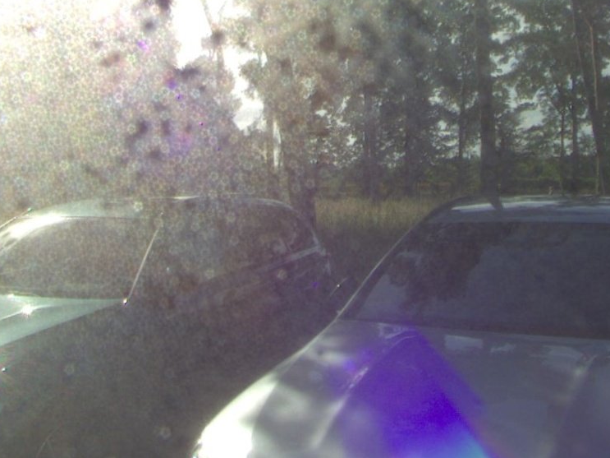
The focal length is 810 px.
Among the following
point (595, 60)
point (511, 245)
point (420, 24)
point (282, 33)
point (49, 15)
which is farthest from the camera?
point (595, 60)

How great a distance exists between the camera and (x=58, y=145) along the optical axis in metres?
23.6

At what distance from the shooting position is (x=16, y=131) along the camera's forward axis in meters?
24.8

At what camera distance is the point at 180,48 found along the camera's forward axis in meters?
23.9

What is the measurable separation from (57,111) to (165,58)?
3661mm

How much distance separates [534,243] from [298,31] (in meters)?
6.56

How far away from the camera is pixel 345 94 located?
1322 centimetres

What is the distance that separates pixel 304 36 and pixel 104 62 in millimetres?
14468

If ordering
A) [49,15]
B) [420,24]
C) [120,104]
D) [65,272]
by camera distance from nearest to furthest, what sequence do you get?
1. [65,272]
2. [49,15]
3. [420,24]
4. [120,104]

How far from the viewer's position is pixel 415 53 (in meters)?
12.1

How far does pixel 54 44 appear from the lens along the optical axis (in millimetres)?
8504

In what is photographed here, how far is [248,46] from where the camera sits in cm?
934

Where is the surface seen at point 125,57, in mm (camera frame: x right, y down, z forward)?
(-5152, -4657, 22451)

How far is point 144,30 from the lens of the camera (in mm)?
22866

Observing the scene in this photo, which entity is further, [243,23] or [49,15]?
[243,23]

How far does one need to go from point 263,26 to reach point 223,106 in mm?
1021

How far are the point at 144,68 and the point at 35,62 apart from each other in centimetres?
1187

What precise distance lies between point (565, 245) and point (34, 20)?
6.73 m

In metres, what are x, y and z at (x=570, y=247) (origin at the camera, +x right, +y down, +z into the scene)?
(1.14, 0.08, 3.58)

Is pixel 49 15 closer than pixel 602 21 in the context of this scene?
Yes

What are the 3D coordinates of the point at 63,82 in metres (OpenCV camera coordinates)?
(-7.27, -4.20, 23.58)

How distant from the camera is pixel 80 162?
84.3ft

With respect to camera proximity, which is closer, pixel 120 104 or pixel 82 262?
pixel 82 262
